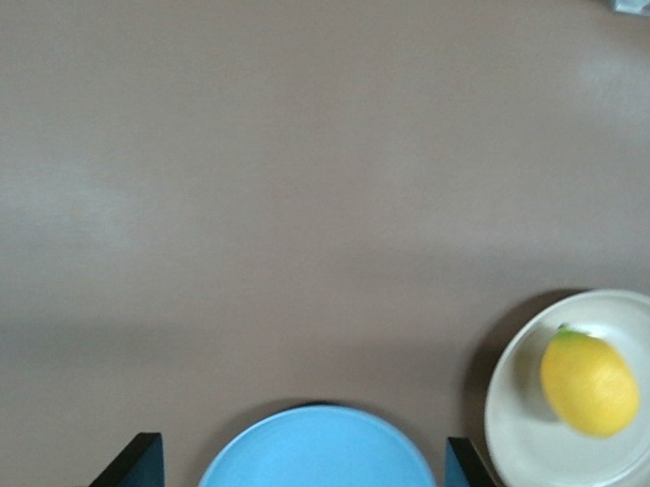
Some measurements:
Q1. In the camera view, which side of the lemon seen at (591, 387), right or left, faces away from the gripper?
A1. right

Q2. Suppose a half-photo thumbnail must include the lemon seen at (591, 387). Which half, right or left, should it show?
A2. right

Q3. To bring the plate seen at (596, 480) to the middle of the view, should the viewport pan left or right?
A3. right

